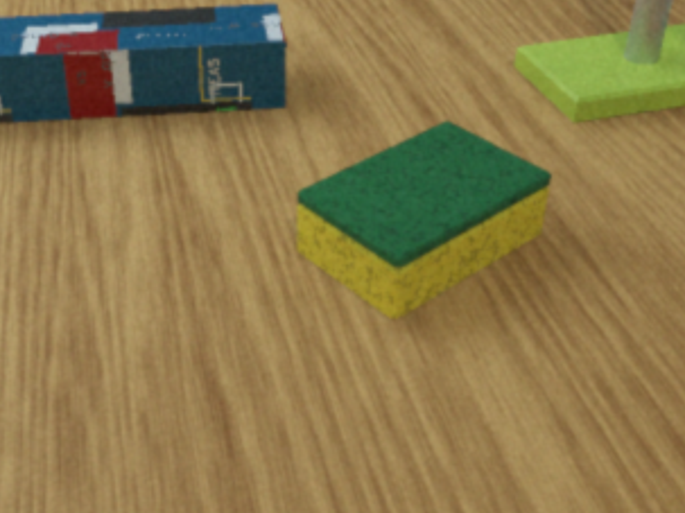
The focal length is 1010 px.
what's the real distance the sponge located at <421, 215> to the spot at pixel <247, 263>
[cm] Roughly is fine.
Straight line: 8 cm.
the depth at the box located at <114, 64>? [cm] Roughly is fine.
It's about 50 cm away.
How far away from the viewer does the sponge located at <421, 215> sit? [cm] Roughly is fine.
I'd say 40 cm.
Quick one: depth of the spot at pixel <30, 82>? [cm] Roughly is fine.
Maybe 50 cm.
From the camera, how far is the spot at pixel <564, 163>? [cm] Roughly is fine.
Its depth is about 50 cm.
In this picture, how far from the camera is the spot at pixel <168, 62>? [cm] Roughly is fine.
Approximately 50 cm.
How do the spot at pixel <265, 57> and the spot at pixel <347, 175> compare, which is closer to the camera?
I'd say the spot at pixel <347, 175>.
